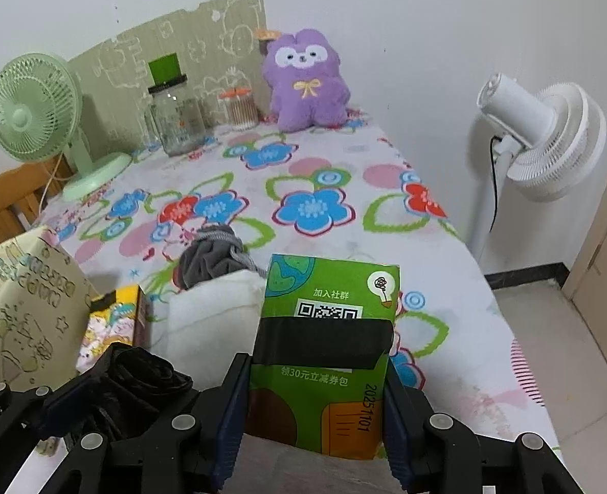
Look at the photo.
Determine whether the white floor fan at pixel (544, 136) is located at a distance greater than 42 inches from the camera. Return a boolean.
False
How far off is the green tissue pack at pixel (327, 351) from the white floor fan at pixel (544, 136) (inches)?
25.4 inches.
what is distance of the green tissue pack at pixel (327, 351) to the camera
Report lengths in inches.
4.0 inches.
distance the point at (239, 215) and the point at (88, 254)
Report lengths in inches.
8.3 inches.
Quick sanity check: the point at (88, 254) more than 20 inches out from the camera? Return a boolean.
False
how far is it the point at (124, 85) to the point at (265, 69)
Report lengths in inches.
12.9 inches.
